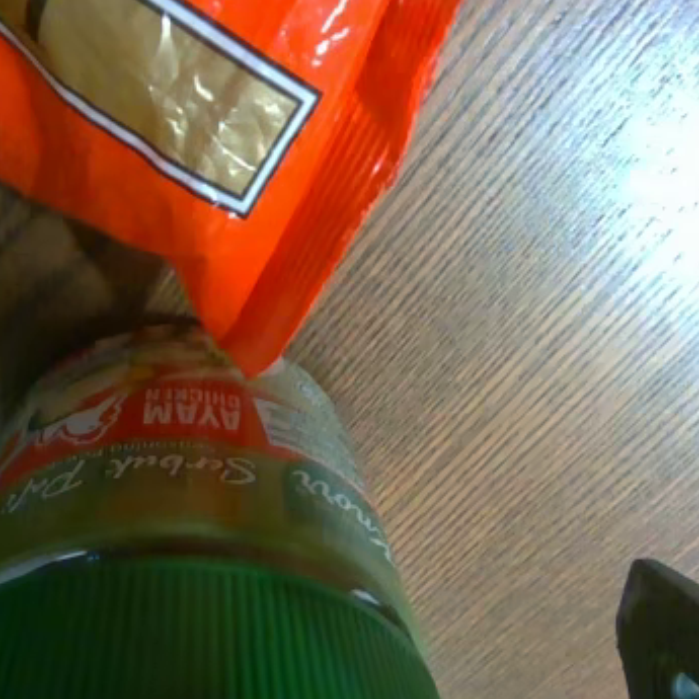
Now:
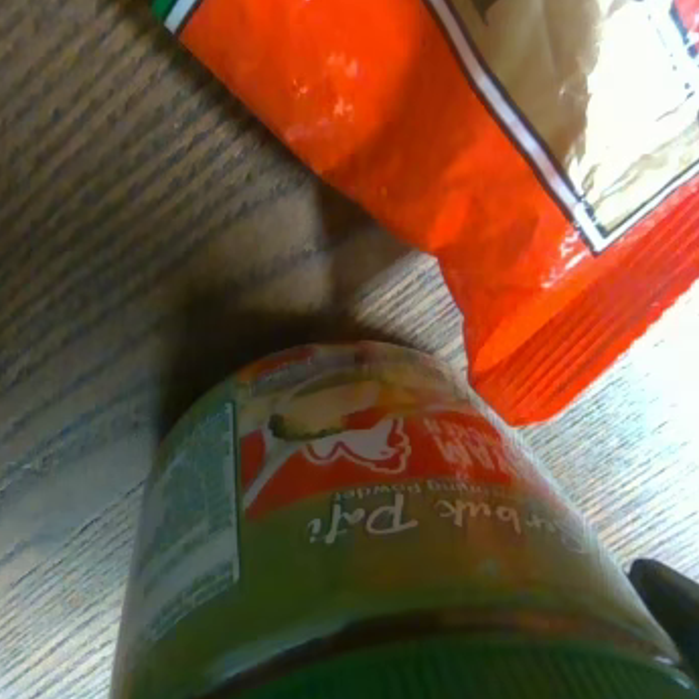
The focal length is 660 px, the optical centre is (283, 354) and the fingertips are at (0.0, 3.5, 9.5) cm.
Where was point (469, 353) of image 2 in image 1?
[202, 321]
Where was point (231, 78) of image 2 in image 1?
out of view
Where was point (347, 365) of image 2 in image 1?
[113, 353]
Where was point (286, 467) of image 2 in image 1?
[21, 453]
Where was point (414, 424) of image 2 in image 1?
[135, 396]
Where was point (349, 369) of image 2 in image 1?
[112, 357]
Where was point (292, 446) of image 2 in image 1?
[32, 435]
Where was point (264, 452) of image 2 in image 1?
[16, 443]
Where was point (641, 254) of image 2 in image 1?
[312, 202]
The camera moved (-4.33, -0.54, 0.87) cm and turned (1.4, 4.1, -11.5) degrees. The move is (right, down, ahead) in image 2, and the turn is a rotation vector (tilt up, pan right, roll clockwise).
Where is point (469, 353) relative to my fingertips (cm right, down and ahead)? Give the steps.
Match in image 1: (202, 321)
Lens distortion: small
With the camera's turn undone = (202, 321) rotated by (-1.4, -4.1, 11.5) degrees = (161, 316)
Disparity in x = 161 - 469 = -308 px
Pixels from centre = 161 - 283 = -122 px
Depth = (focal length * move right - pixels from centre * move ahead) / disparity = (660 * (-4.33) - (-122) * 0.87) / (-308) = (-2857.8 - (-106.14)) / (-308) = -2751.66 / (-308) = 8.9 cm
Right of the camera = (x - centre x) * depth / focal length = (469 - 283) * 8.9 / 660 = 2.5 cm
Down from the camera = (y - centre y) * depth / focal length = (353 - 354) * 8.9 / 660 = 0.0 cm
From the fingertips = (right, down, depth) - fingertips = (2.5, 0.0, 8.9) - (0.0, 3.5, 9.5) = (2.5, -3.5, -0.6) cm
Is that point where the fingertips would close? no
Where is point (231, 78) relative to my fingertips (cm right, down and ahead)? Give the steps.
Match in image 1: out of view, so can't triangulate
Estimated depth ≈ 7.8 cm
Right of the camera = (x - centre x) * depth / focal length = (231 - 283) * 7.8 / 660 = -0.6 cm
Down from the camera = (y - centre y) * depth / focal length = (78 - 354) * 7.8 / 660 = -3.3 cm
From the fingertips = (right, down, depth) - fingertips = (-0.6, -3.3, 7.8) - (0.0, 3.5, 9.5) = (-0.6, -6.8, -1.7) cm
Is that point where the fingertips would close? no
